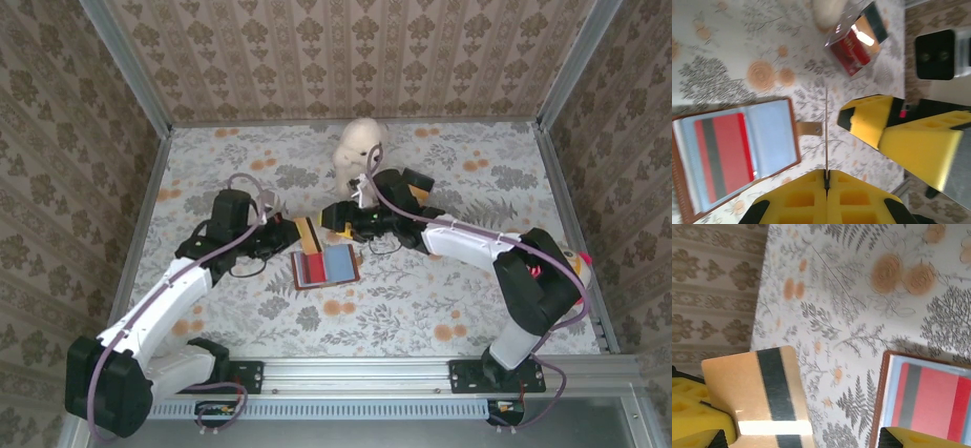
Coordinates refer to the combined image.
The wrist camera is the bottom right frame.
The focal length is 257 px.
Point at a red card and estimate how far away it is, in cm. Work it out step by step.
Position in the image: (933, 405)
Edges: (897, 394), (967, 410)
Size in the image = √((967 - 897)² + (410 - 394)²) = 72 px
Actual size ≈ 5.3 cm
Depth = focal length × actual size / size in the image = 257 × 5.3 / 72 = 18.9 cm
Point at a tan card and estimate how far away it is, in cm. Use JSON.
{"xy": [766, 428], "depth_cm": 12.2}
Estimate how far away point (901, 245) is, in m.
0.243
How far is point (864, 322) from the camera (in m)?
0.282
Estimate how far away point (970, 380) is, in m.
0.175
